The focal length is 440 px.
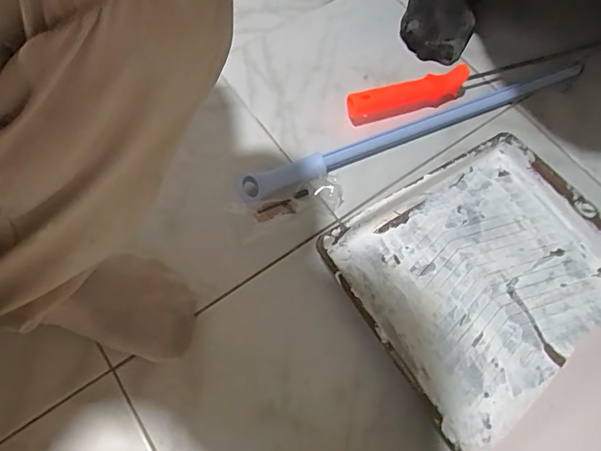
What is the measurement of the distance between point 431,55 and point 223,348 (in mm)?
496

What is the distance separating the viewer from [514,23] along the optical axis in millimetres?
628

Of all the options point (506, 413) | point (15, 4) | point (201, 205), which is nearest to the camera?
point (15, 4)

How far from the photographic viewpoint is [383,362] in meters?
0.459

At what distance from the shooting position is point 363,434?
44.3 cm

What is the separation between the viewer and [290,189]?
1.804 ft

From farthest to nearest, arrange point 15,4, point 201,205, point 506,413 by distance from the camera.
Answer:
point 201,205
point 506,413
point 15,4

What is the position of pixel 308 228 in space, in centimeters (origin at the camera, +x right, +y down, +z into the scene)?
(0.9, 0.4, 53.8)

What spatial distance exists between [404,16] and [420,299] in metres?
0.439

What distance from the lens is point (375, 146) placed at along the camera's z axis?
56.8cm

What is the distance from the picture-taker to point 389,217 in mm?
521

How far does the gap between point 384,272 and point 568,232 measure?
0.221 metres

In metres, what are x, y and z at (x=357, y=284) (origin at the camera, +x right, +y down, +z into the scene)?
(0.063, 0.064, 0.488)

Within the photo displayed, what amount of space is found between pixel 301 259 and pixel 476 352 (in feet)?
0.690

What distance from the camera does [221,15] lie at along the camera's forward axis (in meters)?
0.189

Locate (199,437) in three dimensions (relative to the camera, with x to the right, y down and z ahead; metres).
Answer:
(-0.102, 0.213, 0.448)

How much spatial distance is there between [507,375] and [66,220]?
0.426m

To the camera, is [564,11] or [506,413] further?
[564,11]

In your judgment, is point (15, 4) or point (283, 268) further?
point (283, 268)

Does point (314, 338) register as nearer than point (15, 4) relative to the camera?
No

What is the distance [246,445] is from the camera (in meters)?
0.446

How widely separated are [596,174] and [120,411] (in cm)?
63.9

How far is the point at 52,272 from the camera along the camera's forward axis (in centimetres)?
35.5
